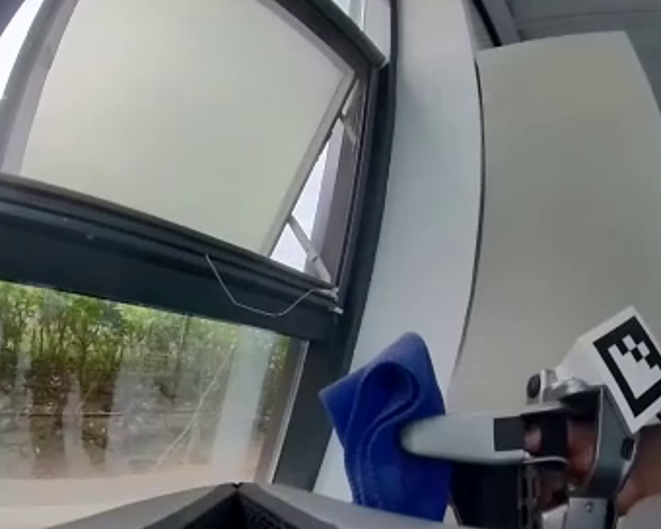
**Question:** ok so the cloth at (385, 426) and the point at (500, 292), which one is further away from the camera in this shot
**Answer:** the point at (500, 292)

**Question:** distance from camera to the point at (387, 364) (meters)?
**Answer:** 0.167 m

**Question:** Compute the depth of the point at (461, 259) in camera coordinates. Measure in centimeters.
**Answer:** 66.1 cm

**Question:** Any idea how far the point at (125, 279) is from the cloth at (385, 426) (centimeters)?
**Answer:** 40.1 cm

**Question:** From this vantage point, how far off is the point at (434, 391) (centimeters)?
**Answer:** 17.9 cm

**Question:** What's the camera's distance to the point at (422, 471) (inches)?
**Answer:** 6.4 in

